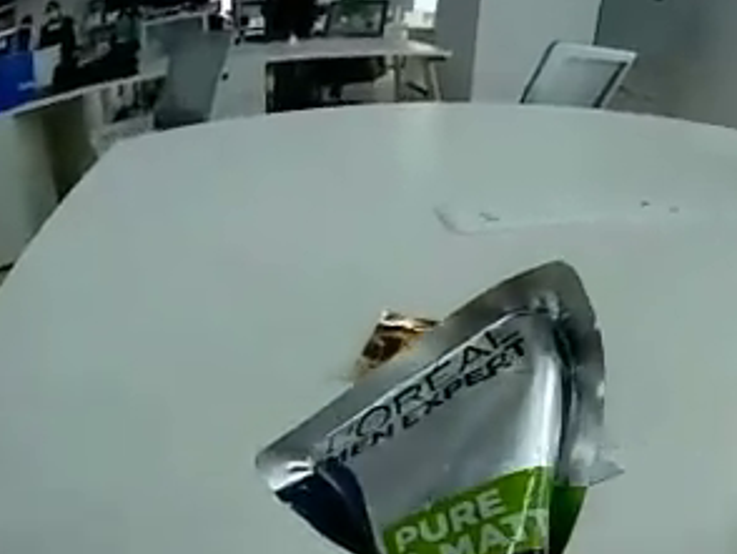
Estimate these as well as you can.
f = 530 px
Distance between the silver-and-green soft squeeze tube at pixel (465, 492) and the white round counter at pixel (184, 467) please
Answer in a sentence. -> The straight-line distance between the silver-and-green soft squeeze tube at pixel (465, 492) and the white round counter at pixel (184, 467) is 19.4 cm.
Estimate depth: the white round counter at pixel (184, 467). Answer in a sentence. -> In this image, the depth of the white round counter at pixel (184, 467) is roughly 24.3 cm.
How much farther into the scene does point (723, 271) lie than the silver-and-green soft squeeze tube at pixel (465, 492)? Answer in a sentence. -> Depth-wise, point (723, 271) exceeds the silver-and-green soft squeeze tube at pixel (465, 492) by 31.2 cm.
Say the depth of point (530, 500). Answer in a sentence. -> Along the camera's viewing axis, point (530, 500) is 8.9 cm out.
